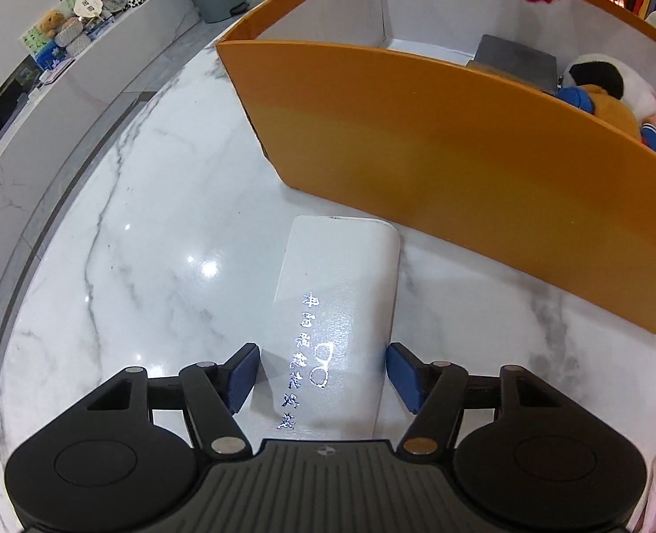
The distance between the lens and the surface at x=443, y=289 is 0.169 meters.
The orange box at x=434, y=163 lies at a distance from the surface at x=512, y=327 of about 0.096 meters.
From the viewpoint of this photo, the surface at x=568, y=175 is 0.095 meters away.
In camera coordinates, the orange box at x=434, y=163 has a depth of 0.132 meters.
